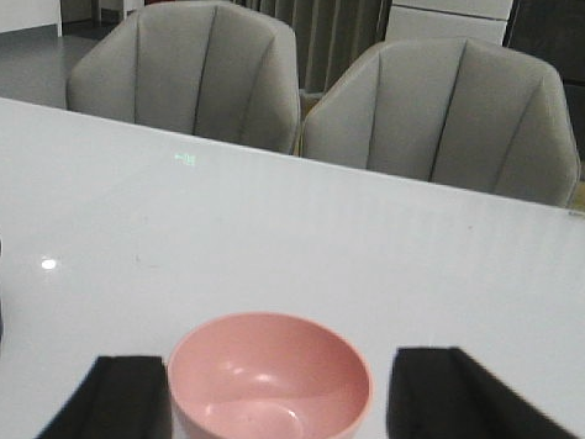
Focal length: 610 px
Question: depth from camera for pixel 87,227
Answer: Roughly 66.9cm.

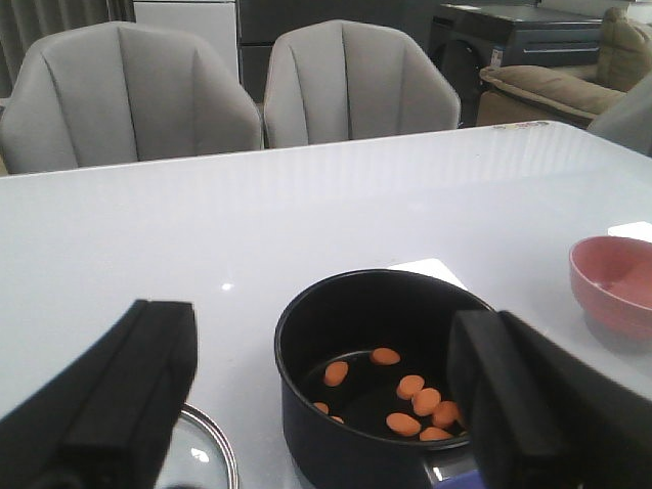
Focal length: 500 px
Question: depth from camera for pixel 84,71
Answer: Roughly 98.1cm.

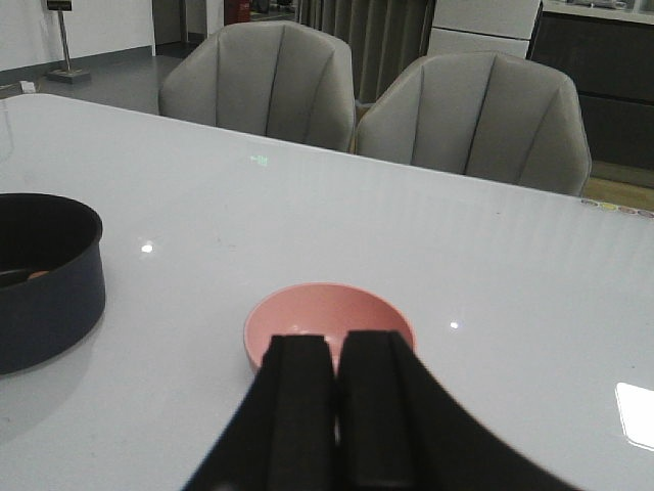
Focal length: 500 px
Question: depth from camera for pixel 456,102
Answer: Roughly 112.4cm.

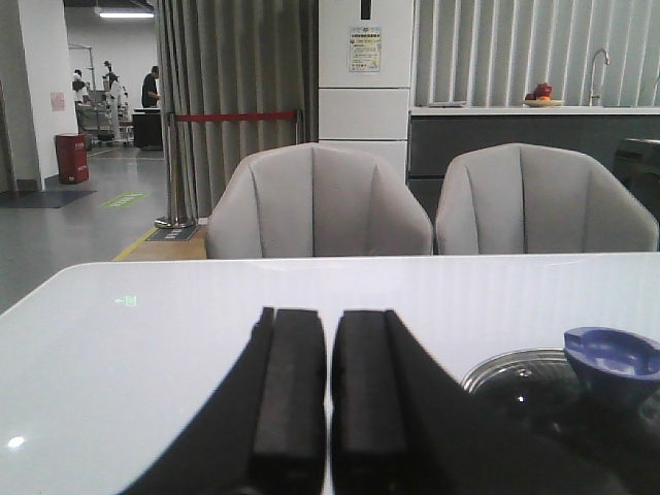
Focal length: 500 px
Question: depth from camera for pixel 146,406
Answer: Roughly 47.0cm.

